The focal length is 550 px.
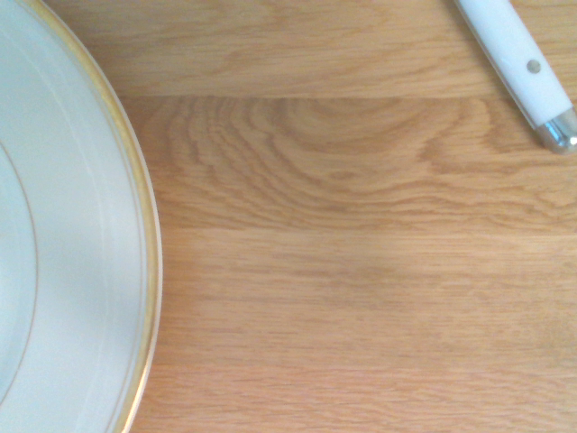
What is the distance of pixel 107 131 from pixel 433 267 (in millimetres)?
129

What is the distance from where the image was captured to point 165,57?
0.214 metres

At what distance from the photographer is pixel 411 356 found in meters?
0.209

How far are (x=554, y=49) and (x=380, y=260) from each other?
0.105 metres

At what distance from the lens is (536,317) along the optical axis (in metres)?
0.209

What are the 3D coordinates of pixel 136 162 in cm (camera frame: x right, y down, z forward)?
(-5.2, -1.7, 18.8)

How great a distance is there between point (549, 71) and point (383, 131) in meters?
0.063

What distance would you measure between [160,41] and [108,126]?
0.047 metres

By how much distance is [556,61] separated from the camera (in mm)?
212

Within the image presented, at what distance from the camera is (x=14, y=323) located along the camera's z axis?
196mm

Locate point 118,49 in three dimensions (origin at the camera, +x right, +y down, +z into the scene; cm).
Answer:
(-6.7, -6.4, 21.6)

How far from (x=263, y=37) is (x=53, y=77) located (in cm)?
7.8

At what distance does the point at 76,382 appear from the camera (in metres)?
0.189

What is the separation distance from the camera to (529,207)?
211 millimetres

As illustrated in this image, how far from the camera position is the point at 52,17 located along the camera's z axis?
0.628ft

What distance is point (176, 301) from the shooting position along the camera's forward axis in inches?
8.29

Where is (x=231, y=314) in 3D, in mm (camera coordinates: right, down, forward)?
(-22, 40, 210)

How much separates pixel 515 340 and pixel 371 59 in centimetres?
12.0
